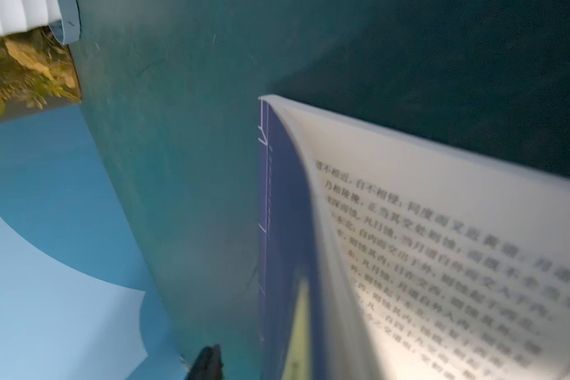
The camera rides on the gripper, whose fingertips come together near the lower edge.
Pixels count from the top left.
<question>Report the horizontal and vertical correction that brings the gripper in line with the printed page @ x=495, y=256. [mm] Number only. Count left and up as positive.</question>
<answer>[-70, +42]</answer>
